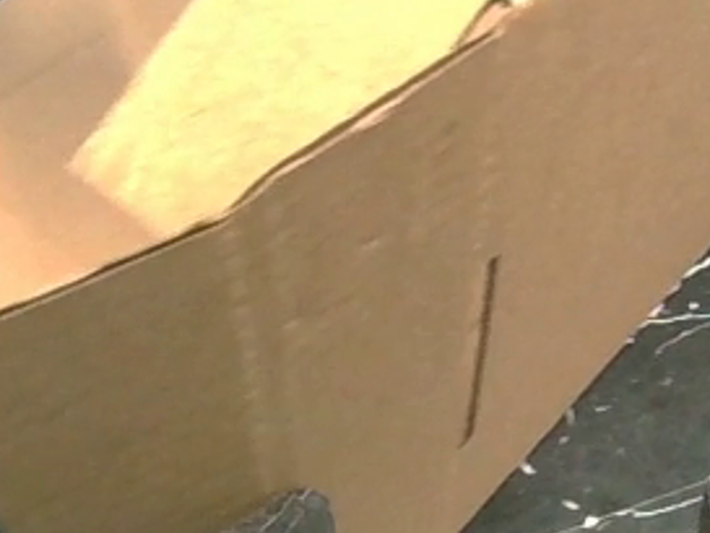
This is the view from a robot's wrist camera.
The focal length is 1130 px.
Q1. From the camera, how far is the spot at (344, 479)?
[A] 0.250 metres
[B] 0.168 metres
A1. [B]

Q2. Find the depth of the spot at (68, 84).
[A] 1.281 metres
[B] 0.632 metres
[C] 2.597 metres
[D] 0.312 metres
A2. [D]

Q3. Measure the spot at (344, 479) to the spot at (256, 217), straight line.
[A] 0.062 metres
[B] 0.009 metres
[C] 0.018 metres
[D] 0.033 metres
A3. [A]

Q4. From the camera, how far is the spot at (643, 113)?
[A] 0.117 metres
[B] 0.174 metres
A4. [B]

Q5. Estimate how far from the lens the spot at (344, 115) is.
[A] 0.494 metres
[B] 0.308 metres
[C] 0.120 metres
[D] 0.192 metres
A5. [C]

